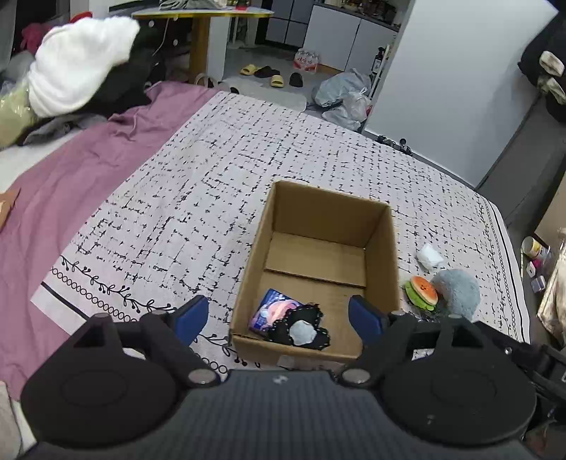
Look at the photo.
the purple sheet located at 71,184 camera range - 38.7cm
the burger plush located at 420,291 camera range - 34.5cm
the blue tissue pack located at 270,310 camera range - 28.9cm
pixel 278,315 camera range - 28.4cm
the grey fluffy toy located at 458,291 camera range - 32.0cm
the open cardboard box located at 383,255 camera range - 30.5cm
